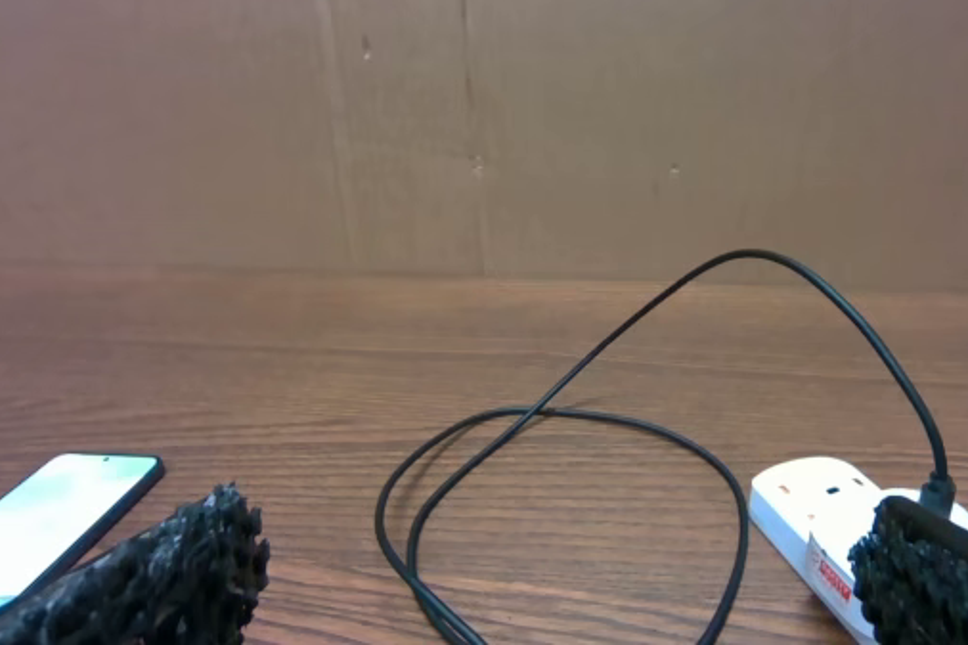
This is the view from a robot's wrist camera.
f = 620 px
What left/right and up/down correction puts the phone dead ahead of the jaws? Report lengths in centimetres.
Answer:
29.1 cm left, 18.2 cm down.
What depth does the camera see the phone at? Report lengths in centimetres.
Answer:
33.1 cm.
